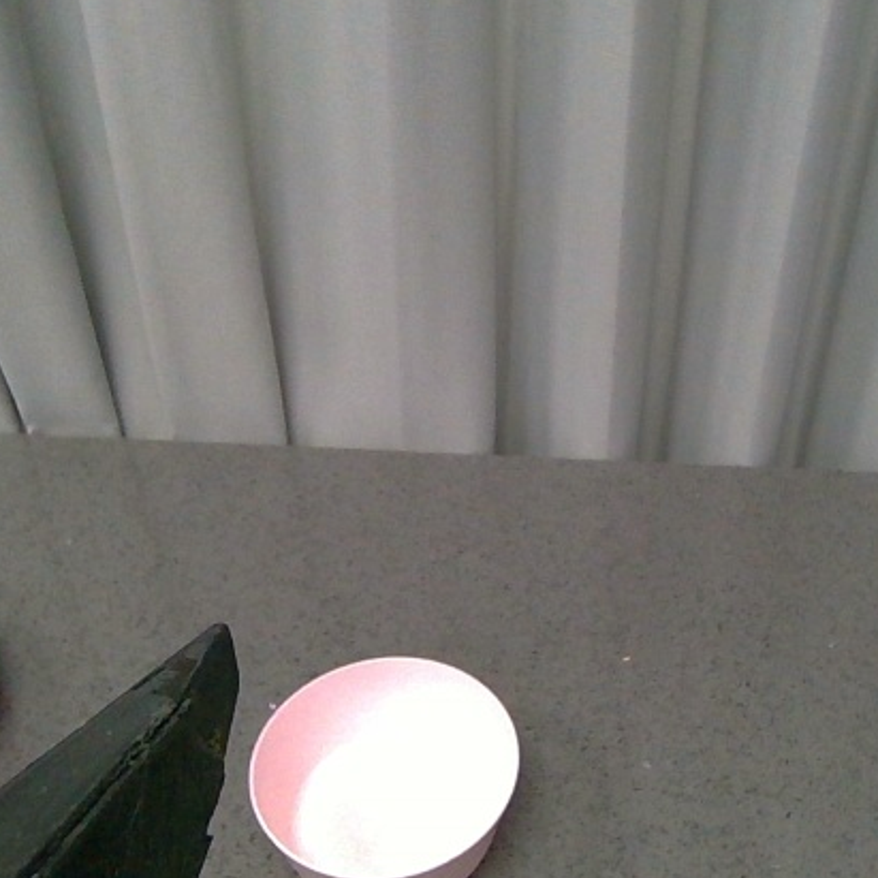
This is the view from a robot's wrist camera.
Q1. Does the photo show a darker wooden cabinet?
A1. no

